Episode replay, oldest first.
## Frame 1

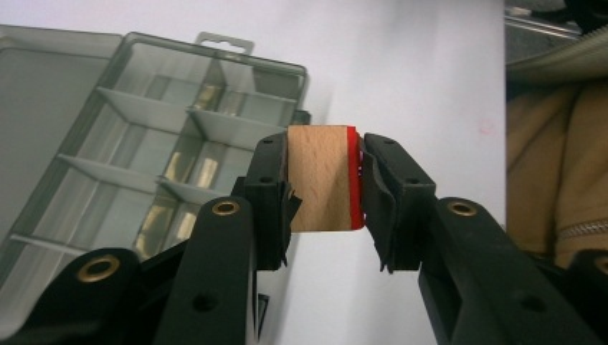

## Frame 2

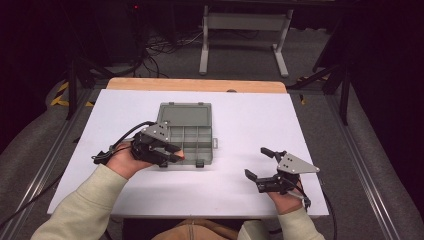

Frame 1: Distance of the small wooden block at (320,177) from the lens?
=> Around 9.3 centimeters.
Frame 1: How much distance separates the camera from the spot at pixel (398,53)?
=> Around 26.4 centimeters.
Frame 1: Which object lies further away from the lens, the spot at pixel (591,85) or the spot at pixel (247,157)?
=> The spot at pixel (591,85).
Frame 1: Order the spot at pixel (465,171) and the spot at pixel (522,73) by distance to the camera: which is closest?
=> The spot at pixel (465,171).
